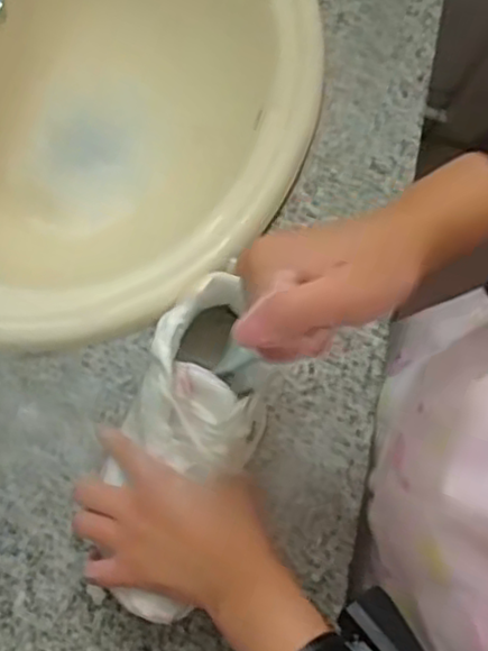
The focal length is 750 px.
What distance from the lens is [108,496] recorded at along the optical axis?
1.642 feet

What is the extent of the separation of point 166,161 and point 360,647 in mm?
487

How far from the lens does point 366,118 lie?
0.682 metres

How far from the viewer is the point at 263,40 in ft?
2.360

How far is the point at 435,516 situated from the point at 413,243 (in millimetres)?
149

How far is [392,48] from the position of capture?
2.305ft

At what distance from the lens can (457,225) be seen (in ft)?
1.234

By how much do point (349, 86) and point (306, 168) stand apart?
3.63 inches

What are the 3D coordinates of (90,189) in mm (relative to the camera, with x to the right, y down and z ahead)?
(-159, -140, 757)

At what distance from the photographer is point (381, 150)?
67.4cm

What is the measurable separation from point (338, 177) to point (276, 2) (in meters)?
0.191

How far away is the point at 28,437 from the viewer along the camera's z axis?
1.872ft

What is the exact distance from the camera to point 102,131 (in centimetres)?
76.5

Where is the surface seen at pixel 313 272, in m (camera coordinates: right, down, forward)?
(0.031, -0.025, 0.356)

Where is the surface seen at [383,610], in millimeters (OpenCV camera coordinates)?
(77, 163, 449)

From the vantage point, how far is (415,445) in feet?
1.532

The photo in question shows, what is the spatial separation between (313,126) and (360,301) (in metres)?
0.356
